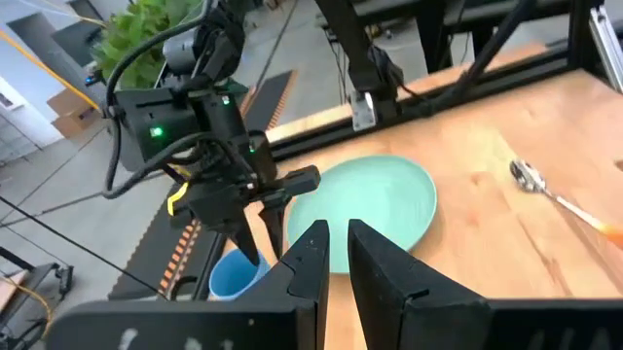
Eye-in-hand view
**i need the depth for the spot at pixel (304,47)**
14.8 feet

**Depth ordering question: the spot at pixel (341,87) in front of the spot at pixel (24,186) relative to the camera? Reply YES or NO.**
YES

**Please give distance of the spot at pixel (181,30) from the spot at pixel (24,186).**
18.8 feet

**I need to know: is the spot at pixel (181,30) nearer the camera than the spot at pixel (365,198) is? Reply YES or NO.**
YES

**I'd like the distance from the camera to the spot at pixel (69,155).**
15.8 feet

